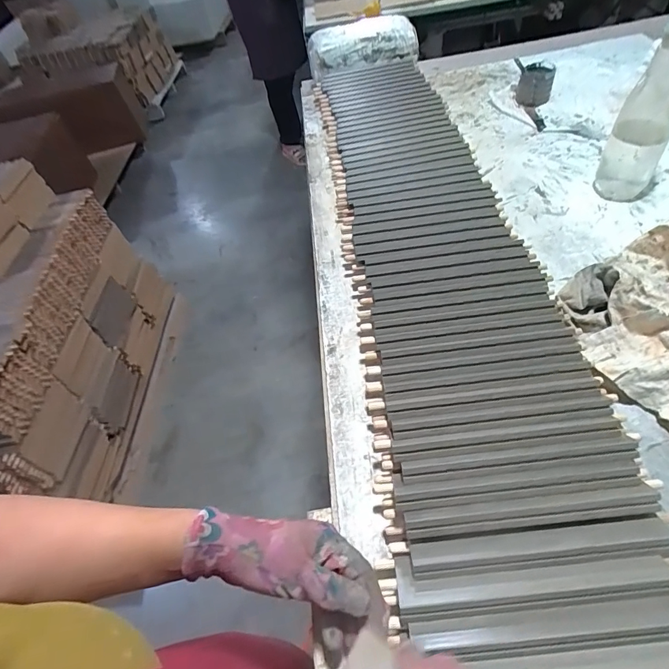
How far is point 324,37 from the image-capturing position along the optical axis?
0.842 metres

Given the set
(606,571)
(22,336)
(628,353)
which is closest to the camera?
(606,571)

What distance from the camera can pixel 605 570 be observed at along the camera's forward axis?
30.1cm

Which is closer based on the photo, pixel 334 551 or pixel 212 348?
pixel 334 551

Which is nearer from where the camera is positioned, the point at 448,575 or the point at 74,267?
the point at 448,575

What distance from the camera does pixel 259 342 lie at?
186.8 cm

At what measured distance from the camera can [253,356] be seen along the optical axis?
1853 mm

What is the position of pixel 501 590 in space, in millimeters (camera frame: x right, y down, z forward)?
(126, 192, 305)

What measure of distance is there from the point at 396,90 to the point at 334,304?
19.07 inches

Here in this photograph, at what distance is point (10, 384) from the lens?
1.129 meters

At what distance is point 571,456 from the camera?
0.344m

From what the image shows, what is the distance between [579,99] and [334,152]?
1.566 feet

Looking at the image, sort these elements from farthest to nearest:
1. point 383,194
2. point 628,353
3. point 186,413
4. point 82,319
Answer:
point 186,413 → point 82,319 → point 383,194 → point 628,353

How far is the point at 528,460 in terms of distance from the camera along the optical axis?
0.348 metres

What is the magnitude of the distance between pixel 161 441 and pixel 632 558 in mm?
1628

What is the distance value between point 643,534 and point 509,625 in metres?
0.125

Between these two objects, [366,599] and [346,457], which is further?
[346,457]

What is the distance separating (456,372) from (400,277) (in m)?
0.148

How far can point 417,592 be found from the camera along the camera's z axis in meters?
0.315

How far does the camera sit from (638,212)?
56.2 cm

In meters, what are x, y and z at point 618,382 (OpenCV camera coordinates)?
(0.290, 0.049, 0.401)

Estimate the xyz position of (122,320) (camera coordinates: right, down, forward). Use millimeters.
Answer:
(-809, -57, 1634)

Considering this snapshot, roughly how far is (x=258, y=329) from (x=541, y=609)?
168.7 centimetres
